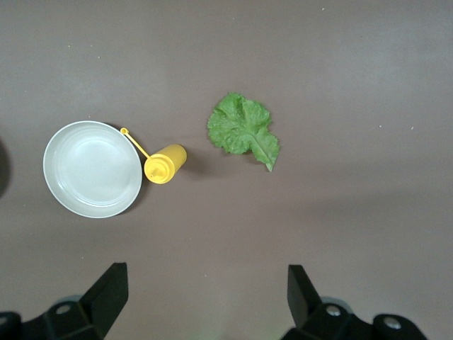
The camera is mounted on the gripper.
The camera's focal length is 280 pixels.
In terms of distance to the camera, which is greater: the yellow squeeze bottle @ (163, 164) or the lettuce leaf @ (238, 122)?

lettuce leaf

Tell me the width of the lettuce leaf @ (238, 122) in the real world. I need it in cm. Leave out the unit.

13.9

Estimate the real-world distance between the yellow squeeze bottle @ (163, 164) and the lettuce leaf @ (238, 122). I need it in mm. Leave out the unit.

191

